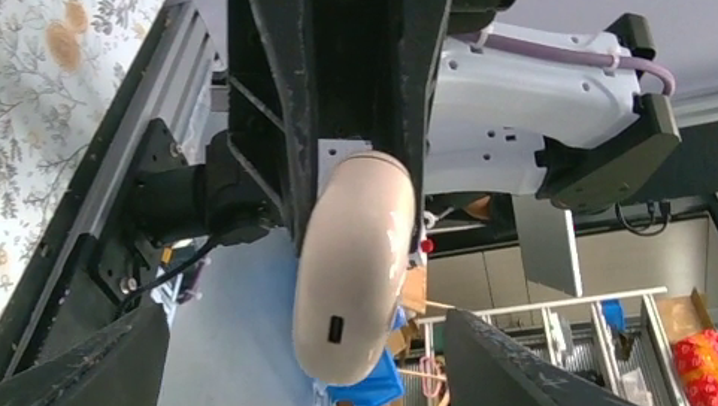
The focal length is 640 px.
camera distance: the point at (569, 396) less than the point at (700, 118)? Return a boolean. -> true
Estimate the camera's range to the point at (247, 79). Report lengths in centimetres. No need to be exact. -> 21
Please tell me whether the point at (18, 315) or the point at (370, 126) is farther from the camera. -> point at (18, 315)
